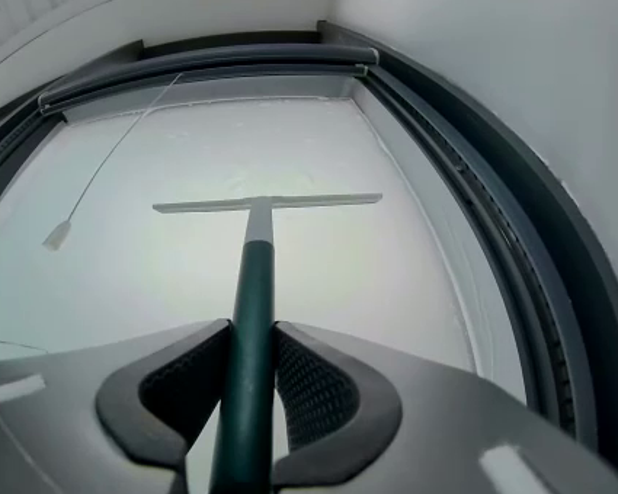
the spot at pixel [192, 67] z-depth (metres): 0.288
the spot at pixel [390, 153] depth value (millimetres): 319
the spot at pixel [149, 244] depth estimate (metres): 0.192
